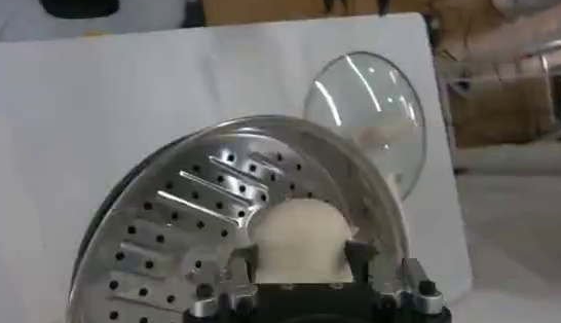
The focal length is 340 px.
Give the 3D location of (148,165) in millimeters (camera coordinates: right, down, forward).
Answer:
(-106, 3, 272)

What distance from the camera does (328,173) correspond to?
0.379 metres

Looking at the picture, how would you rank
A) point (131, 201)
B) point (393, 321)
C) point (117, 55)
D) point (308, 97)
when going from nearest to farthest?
point (393, 321) → point (131, 201) → point (117, 55) → point (308, 97)

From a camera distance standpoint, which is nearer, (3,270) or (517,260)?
(3,270)

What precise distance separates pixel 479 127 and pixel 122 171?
2.173 meters

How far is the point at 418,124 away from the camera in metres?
0.657

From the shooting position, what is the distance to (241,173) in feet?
1.079

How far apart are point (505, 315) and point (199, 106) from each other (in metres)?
0.675

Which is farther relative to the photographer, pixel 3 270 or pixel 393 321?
pixel 3 270

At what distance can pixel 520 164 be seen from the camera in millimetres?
1182

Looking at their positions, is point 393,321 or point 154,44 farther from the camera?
point 154,44

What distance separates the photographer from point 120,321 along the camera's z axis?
27.2 centimetres

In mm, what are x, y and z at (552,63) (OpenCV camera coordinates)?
(1967, -709, 2376)

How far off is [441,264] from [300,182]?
488mm

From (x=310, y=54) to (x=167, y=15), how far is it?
22.43 inches

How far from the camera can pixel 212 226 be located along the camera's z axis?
31.2 centimetres

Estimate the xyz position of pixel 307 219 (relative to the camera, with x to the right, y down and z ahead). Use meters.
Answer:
(0.017, 0.035, 0.202)

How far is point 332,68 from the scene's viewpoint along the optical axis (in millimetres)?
577

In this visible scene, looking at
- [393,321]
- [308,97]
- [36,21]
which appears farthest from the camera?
[36,21]

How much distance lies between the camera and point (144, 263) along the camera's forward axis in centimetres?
28.2

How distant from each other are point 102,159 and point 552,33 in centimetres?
292.4

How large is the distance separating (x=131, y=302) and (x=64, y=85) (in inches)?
10.33

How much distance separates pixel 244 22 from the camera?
1268 mm
